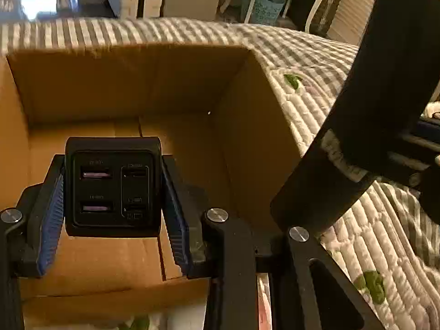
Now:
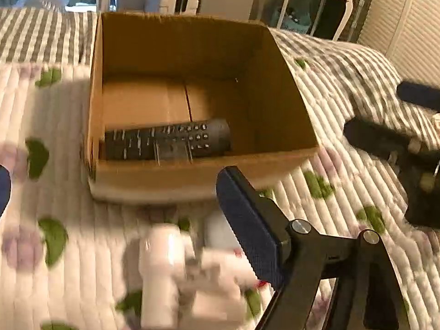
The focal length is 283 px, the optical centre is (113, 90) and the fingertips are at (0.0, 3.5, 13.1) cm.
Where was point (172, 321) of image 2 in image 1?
out of view
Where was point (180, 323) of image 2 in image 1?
out of view
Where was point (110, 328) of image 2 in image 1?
out of view
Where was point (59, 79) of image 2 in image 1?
out of view
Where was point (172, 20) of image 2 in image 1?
[113, 53]
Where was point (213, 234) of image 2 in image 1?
out of view
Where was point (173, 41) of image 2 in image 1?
[120, 77]
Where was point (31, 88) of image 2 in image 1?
out of view
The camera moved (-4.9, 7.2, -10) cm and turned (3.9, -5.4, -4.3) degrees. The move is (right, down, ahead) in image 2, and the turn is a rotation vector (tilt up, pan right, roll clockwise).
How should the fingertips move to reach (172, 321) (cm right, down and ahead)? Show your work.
Match in image 1: out of view, so can't triangulate
Estimated depth: about 18.2 cm
Right of the camera: about 5.2 cm
Down from the camera: about 20.2 cm
From the fingertips = (right, down, depth) - fingertips = (5.2, 20.2, 18.2) - (0.0, 3.5, 13.1) = (5.2, 16.7, 5.1) cm
Is that point where the fingertips would close? no
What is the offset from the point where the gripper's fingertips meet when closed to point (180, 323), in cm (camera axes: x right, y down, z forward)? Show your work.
Match in image 1: out of view, so can't triangulate
Estimated depth: about 18.0 cm
Right of the camera: about 5.9 cm
Down from the camera: about 20.4 cm
From the fingertips = (right, down, depth) - fingertips = (5.9, 20.4, 18.0) - (0.0, 3.5, 13.1) = (5.9, 16.9, 4.9) cm
Is that point where the fingertips would close? no
